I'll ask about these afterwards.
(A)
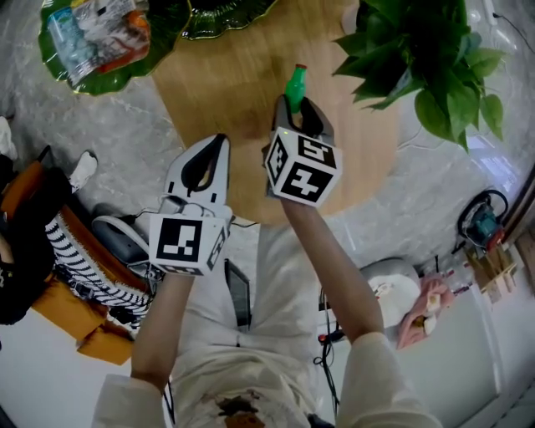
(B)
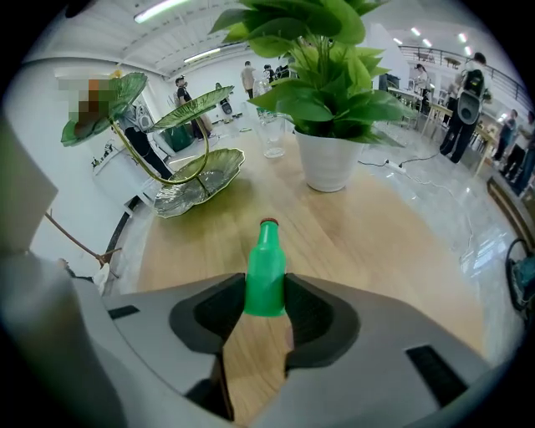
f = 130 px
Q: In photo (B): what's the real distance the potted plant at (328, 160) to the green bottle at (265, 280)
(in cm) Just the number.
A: 15.9
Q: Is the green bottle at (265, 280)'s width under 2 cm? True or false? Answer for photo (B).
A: False
